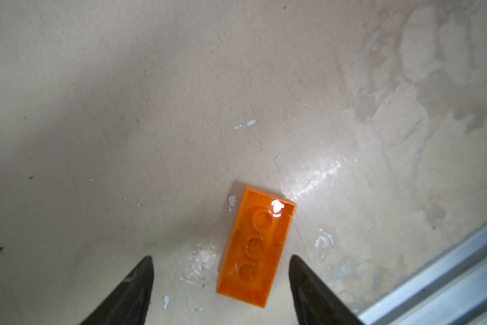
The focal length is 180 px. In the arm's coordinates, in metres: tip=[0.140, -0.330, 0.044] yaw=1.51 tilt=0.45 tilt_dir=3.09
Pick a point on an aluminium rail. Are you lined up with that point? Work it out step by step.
Aluminium rail: pixel (437, 284)
Where the gripper would land: (222, 238)
Offset right in the image ≈ 0.144 m
Offset up in the image ≈ -0.029 m
Image right, in the arm's axes = (cos(yaw), sin(yaw)) = (cos(1.51), sin(1.51)) = (0.061, 0.998)
Image up, in the arm's axes = (-sin(yaw), cos(yaw)) = (-0.998, 0.061)
Move = offset right * image right + offset up * image up = 0.144 * (0.061, 0.998) + (-0.029) * (-0.998, 0.061) = (0.038, 0.142) m
New position = tip + move = (0.140, -0.330) + (0.038, 0.142) = (0.178, -0.188) m
Length of the move = sqrt(0.038^2 + 0.142^2) = 0.147 m
Lined up (within 0.02 m)? 0.147 >= 0.02, so no
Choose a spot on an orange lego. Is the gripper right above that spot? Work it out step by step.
Orange lego: pixel (257, 250)
Where the gripper would land: (222, 238)
Offset right in the image ≈ 0.021 m
Offset up in the image ≈ -0.002 m
Image right, in the arm's axes = (cos(yaw), sin(yaw)) = (cos(1.51), sin(1.51)) = (0.061, 0.998)
Image up, in the arm's axes = (-sin(yaw), cos(yaw)) = (-0.998, 0.061)
Move = offset right * image right + offset up * image up = 0.021 * (0.061, 0.998) + (-0.002) * (-0.998, 0.061) = (0.003, 0.021) m
New position = tip + move = (0.140, -0.330) + (0.003, 0.021) = (0.143, -0.309) m
Length of the move = sqrt(0.003^2 + 0.021^2) = 0.021 m
Lined up (within 0.02 m)? 0.021 >= 0.02, so no
